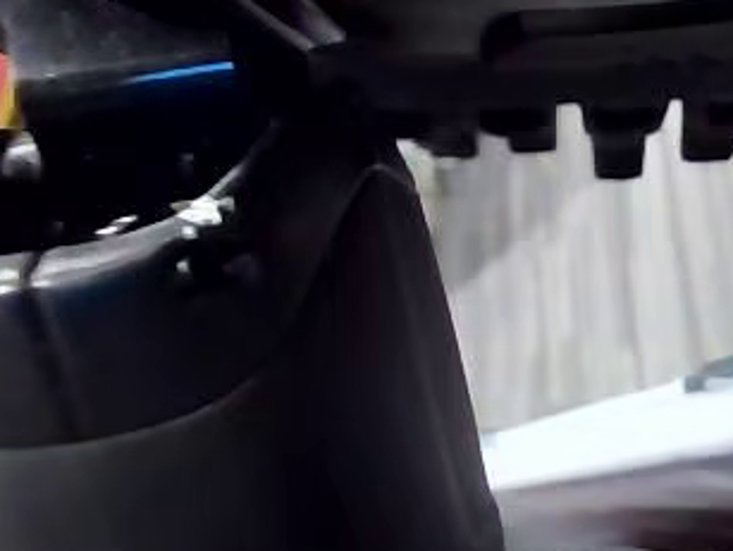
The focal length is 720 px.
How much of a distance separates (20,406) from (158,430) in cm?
1.0

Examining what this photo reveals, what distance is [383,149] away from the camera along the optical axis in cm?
7.2

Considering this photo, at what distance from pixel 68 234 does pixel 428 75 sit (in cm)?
3.4

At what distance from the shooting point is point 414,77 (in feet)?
0.222

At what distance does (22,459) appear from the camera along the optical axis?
0.195ft

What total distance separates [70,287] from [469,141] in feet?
0.151

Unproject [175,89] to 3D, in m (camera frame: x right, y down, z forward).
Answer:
(-0.015, -0.015, 0.058)

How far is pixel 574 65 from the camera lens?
66 mm

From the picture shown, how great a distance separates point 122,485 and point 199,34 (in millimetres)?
35

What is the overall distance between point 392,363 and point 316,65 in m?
0.028

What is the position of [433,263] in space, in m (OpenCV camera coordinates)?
(0.007, -0.001, 0.078)

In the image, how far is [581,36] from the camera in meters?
0.062

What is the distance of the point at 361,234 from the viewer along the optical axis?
6.6 cm

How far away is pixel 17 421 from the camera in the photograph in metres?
0.058

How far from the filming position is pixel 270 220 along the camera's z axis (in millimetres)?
57

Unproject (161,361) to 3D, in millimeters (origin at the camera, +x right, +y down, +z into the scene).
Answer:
(-14, 6, 54)

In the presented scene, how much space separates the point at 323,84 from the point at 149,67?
0.047 ft

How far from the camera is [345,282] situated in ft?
0.210
